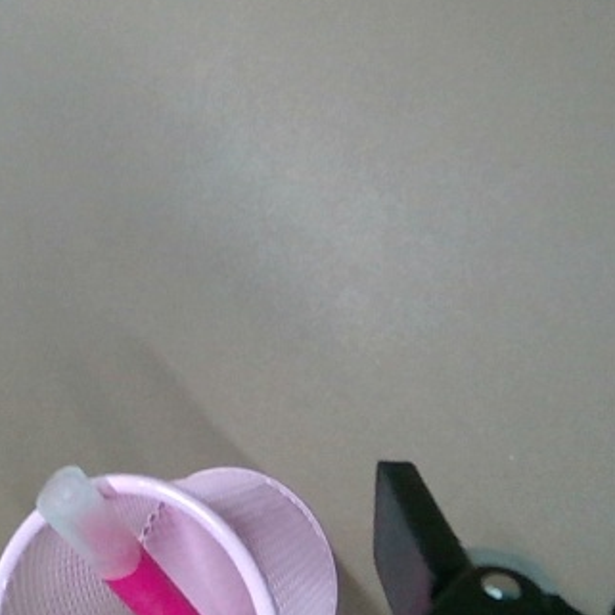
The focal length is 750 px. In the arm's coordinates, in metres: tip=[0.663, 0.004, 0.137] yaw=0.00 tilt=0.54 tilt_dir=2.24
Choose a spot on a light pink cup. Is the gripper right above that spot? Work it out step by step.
Light pink cup: pixel (232, 537)
Going straight down, the gripper lands at: (299, 489)
Offset right in the picture ~ 0.003 m
Offset up in the picture ~ -0.010 m
Picture right, in the arm's axes = (cos(yaw), sin(yaw)) = (cos(0.00), sin(0.00)) = (1.000, 0.000)
Picture up, in the arm's axes = (-sin(yaw), cos(yaw)) = (0.000, 1.000)
Move = offset right * picture right + offset up * picture up = 0.003 * (1.000, 0.000) + (-0.010) * (0.000, 1.000) = (0.003, -0.010) m
Target = tip + move = (0.663, 0.004) + (0.003, -0.010) = (0.666, -0.006) m
Length of the move = sqrt(0.003**2 + (-0.010)**2) = 0.010 m
Lined up (within 0.02 m)? 0.010 < 0.02, so yes
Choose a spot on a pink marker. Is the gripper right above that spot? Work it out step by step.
Pink marker: pixel (71, 502)
Going straight down, the gripper lands at: (299, 489)
Offset right in the picture ~ -0.035 m
Offset up in the picture ~ 0.000 m
Picture right, in the arm's axes = (cos(yaw), sin(yaw)) = (cos(0.00), sin(0.00)) = (1.000, 0.000)
Picture up, in the arm's axes = (-sin(yaw), cos(yaw)) = (0.000, 1.000)
Move = offset right * picture right + offset up * picture up = -0.035 * (1.000, 0.000) + 0.000 * (0.000, 1.000) = (-0.035, 0.000) m
Target = tip + move = (0.663, 0.004) + (-0.035, 0.000) = (0.628, 0.004) m
Length of the move = sqrt((-0.035)**2 + 0.000**2) = 0.035 m
Lined up (within 0.02 m)? 0.035 >= 0.02, so no
